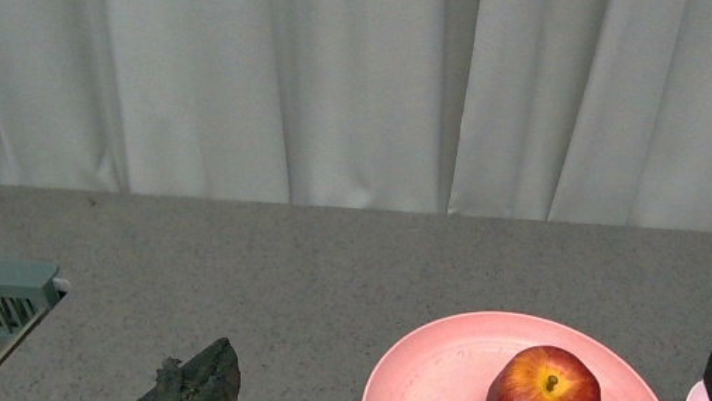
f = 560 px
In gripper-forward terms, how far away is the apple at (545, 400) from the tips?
19.1 centimeters
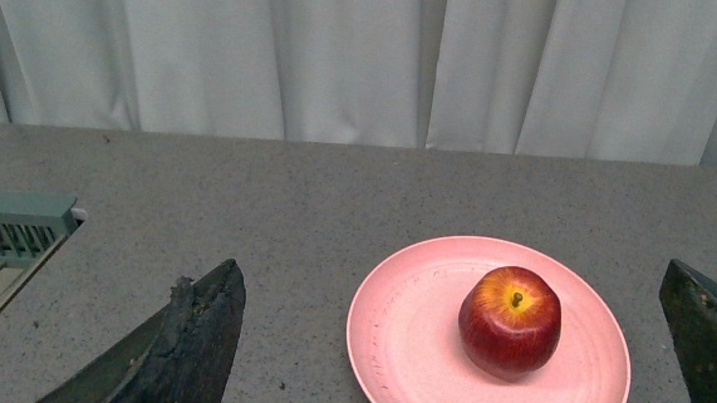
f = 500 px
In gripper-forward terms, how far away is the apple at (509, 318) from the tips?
18.8 centimeters
